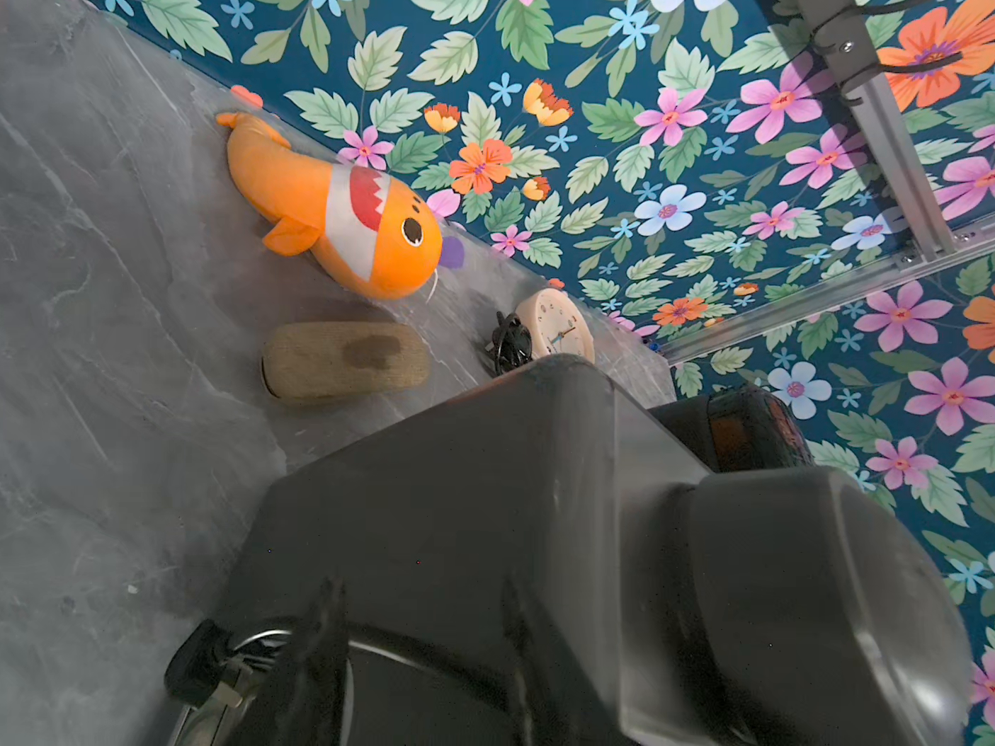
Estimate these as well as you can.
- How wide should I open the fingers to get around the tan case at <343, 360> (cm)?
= 6.0
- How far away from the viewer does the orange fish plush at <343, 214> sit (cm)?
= 38.9
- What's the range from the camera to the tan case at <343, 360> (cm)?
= 38.8
